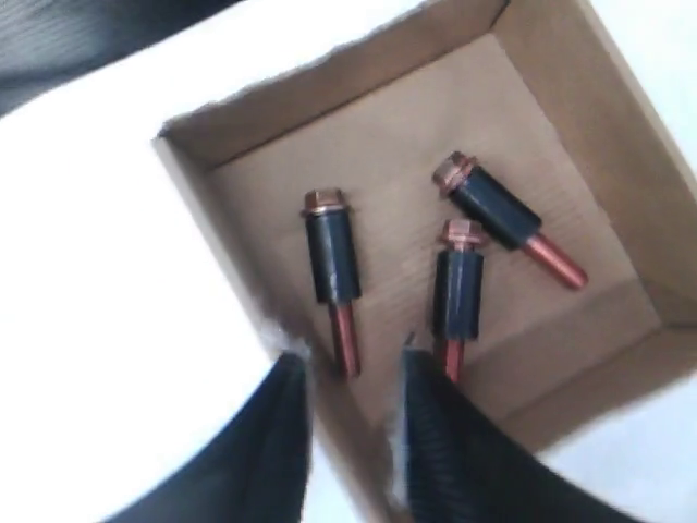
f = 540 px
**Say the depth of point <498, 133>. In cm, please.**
22.6 cm

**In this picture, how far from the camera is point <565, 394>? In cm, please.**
20.7 cm

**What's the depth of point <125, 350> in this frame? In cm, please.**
20.9 cm

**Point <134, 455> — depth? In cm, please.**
20.6 cm

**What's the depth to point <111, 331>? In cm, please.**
21.0 cm

